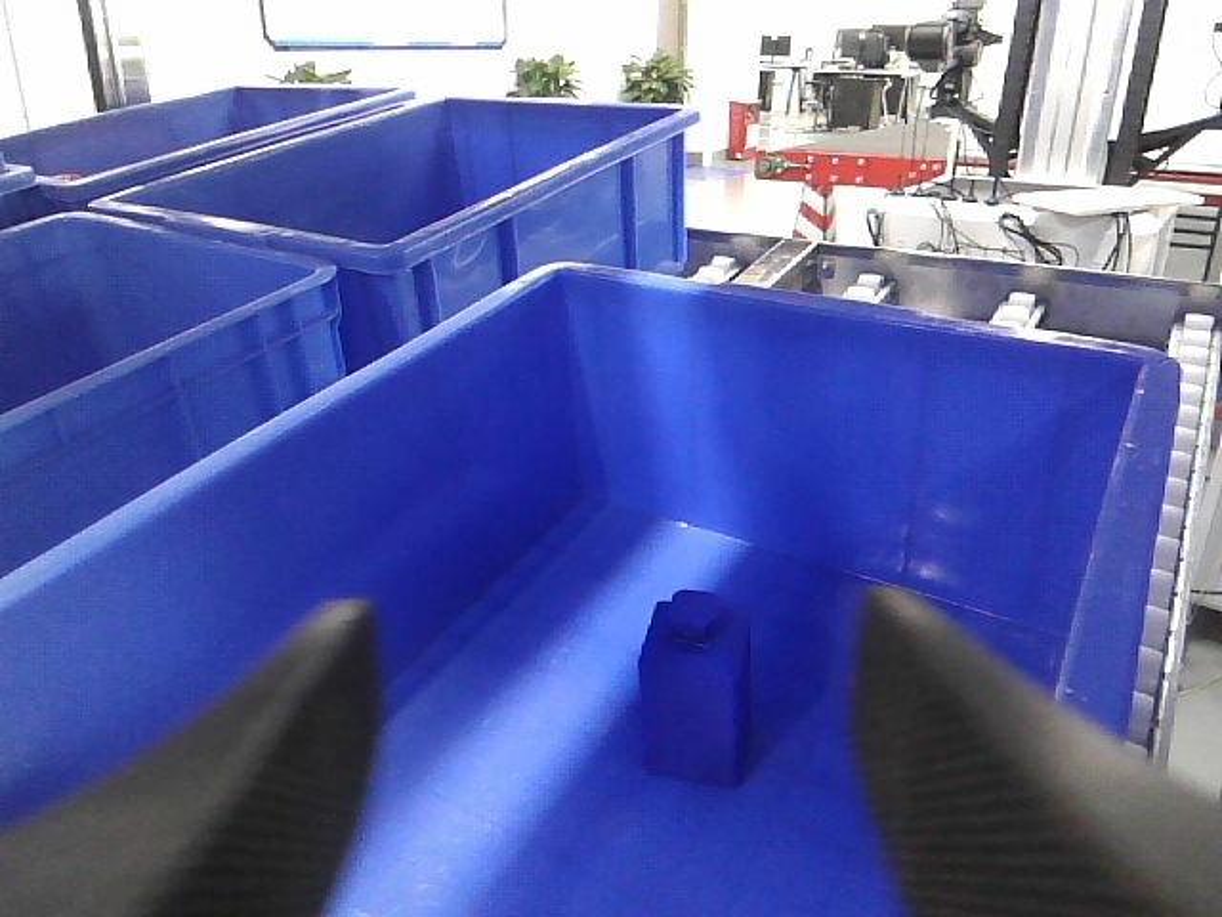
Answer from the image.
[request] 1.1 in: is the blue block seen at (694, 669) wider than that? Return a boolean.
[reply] True
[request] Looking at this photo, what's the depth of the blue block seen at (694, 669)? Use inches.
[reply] 16.4 in
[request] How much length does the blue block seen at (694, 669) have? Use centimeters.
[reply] 9.2 cm
